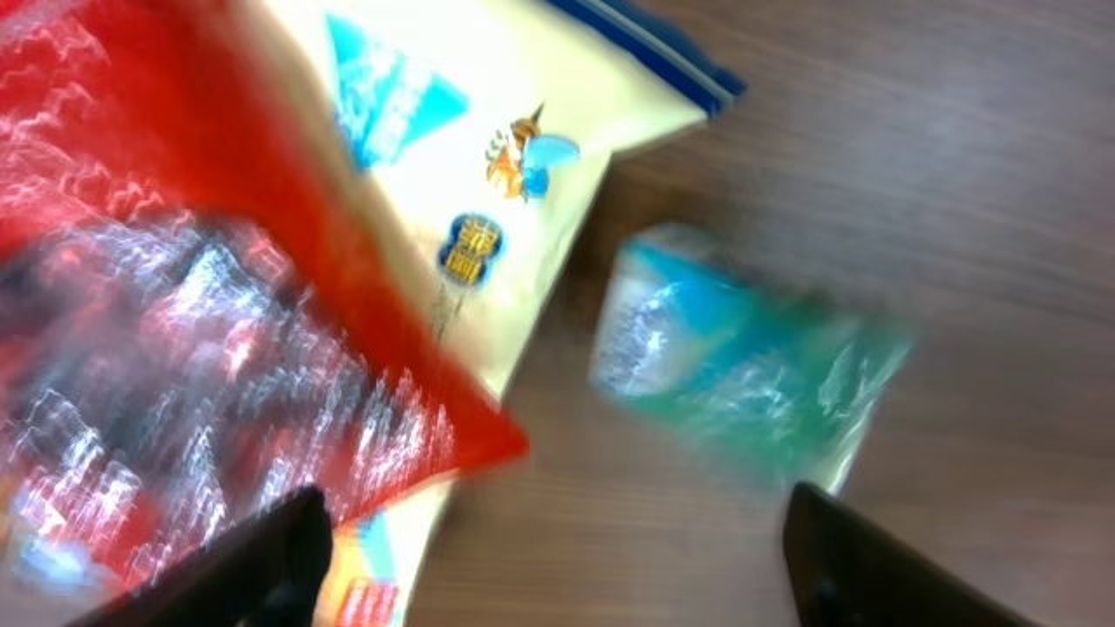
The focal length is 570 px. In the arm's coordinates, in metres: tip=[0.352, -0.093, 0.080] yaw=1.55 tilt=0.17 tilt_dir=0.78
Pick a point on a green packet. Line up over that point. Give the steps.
Green packet: pixel (741, 359)
Going straight down, the gripper lands at: (527, 324)
Gap right in the image ≈ 0.075 m
Gap up in the image ≈ -0.038 m
Image right, in the arm's axes = (cos(yaw), sin(yaw)) = (cos(1.55), sin(1.55)) = (0.021, 1.000)
Image up, in the arm's axes = (-sin(yaw), cos(yaw)) = (-1.000, 0.021)
Move = gap right × image right + gap up × image up = 0.075 × (0.021, 1.000) + (-0.038) × (-1.000, 0.021) = (0.040, 0.074) m
Goal = tip + move = (0.352, -0.093) + (0.040, 0.074) = (0.392, -0.019) m
Length of the move = √(0.040² + 0.074²) = 0.084 m
Already lined up (within 0.02 m)? 0.084 ≥ 0.02, so no
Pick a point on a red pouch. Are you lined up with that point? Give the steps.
Red pouch: pixel (148, 128)
Going straight down, the gripper lands at: (527, 324)
Gap right in the image ≈ -0.061 m
Gap up in the image ≈ 0.056 m
Image right, in the arm's axes = (cos(yaw), sin(yaw)) = (cos(1.55), sin(1.55)) = (0.021, 1.000)
Image up, in the arm's axes = (-sin(yaw), cos(yaw)) = (-1.000, 0.021)
Move = gap right × image right + gap up × image up = -0.061 × (0.021, 1.000) + 0.056 × (-1.000, 0.021) = (-0.057, -0.060) m
Goal = tip + move = (0.352, -0.093) + (-0.057, -0.060) = (0.295, -0.153) m
Length of the move = √((-0.057)² + (-0.060)²) = 0.083 m
Lined up (within 0.02 m)? 0.083 ≥ 0.02, so no
